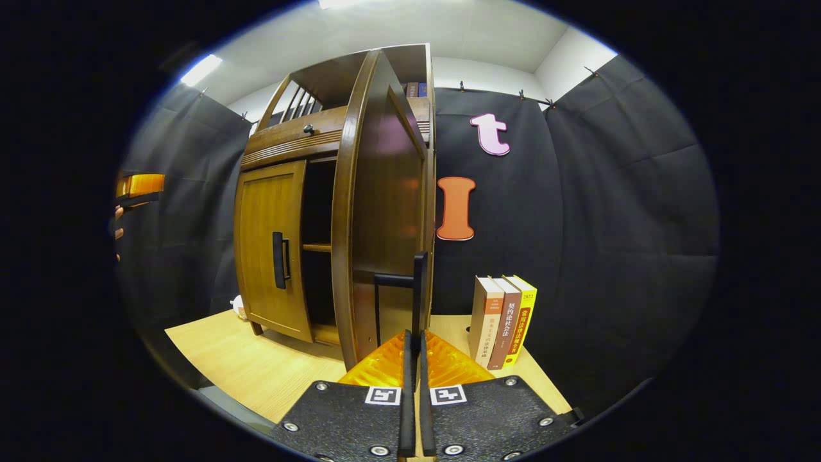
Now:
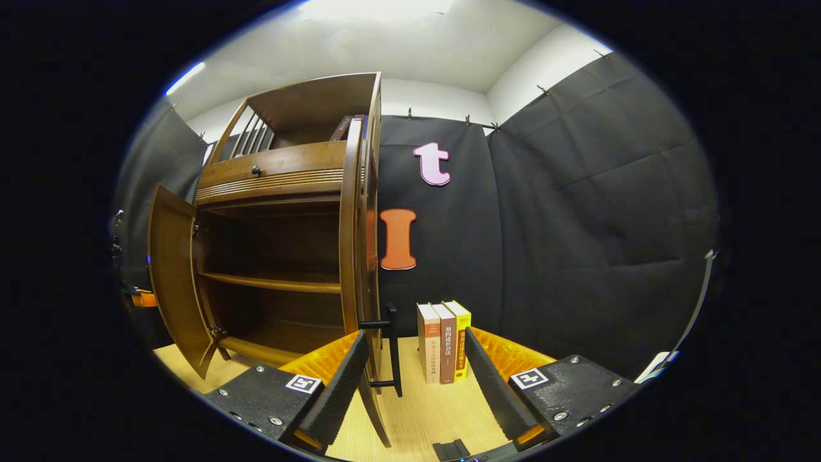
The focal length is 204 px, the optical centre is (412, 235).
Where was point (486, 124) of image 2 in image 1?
[541, 100]
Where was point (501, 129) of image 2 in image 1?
[556, 105]
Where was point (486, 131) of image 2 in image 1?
[541, 106]
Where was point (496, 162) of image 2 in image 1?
[555, 136]
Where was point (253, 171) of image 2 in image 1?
[305, 130]
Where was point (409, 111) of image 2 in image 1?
[461, 84]
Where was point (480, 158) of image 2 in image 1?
[539, 131]
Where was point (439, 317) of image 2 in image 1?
[503, 291]
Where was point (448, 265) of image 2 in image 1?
[507, 240]
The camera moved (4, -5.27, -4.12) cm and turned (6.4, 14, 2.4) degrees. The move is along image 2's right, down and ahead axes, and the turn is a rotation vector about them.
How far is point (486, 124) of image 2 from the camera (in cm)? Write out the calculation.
In image 1: (541, 100)
Lens distortion: too large to triangulate
Estimated depth ≈ 117.6 cm
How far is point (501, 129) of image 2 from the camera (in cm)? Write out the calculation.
In image 1: (556, 105)
Lens distortion: too large to triangulate
Estimated depth ≈ 107.4 cm
